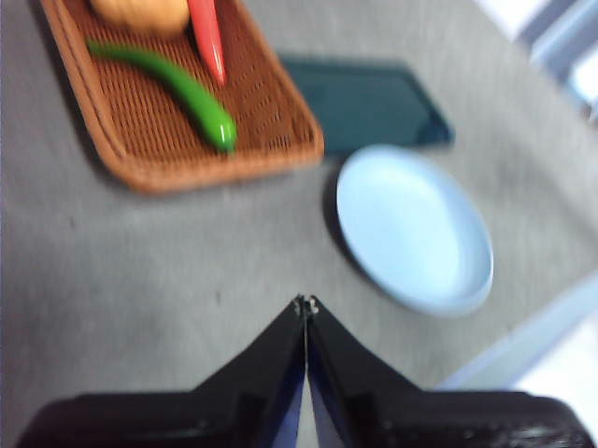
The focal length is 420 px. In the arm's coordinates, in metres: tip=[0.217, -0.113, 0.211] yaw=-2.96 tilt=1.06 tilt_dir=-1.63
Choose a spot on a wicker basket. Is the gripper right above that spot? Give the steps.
Wicker basket: pixel (279, 130)
Where the gripper would land: (185, 437)
Offset right in the picture ≈ 0.036 m
Offset up in the picture ≈ 0.265 m
Picture right, in the arm's axes = (cos(yaw), sin(yaw)) = (cos(-2.96), sin(-2.96)) = (-0.984, -0.181)
Picture up, in the arm's axes = (-sin(yaw), cos(yaw)) = (0.181, -0.984)
Move = offset right * picture right + offset up * picture up = 0.036 * (-0.984, -0.181) + 0.265 * (0.181, -0.984) = (0.013, -0.267) m
Target = tip + move = (0.217, -0.113) + (0.013, -0.267) = (0.230, -0.380) m
Length of the move = sqrt(0.013^2 + (-0.267)^2) = 0.267 m
Lined up (within 0.02 m)? 0.267 >= 0.02, so no
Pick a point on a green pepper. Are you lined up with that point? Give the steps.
Green pepper: pixel (178, 88)
Where the gripper would land: (185, 437)
Offset right in the picture ≈ -0.062 m
Offset up in the picture ≈ 0.275 m
Picture right, in the arm's axes = (cos(yaw), sin(yaw)) = (cos(-2.96), sin(-2.96)) = (-0.984, -0.181)
Picture up, in the arm's axes = (-sin(yaw), cos(yaw)) = (0.181, -0.984)
Move = offset right * picture right + offset up * picture up = -0.062 * (-0.984, -0.181) + 0.275 * (0.181, -0.984) = (0.111, -0.259) m
Target = tip + move = (0.217, -0.113) + (0.111, -0.259) = (0.328, -0.372) m
Length of the move = sqrt(0.111^2 + (-0.259)^2) = 0.282 m
Lined up (within 0.02 m)? 0.282 >= 0.02, so no
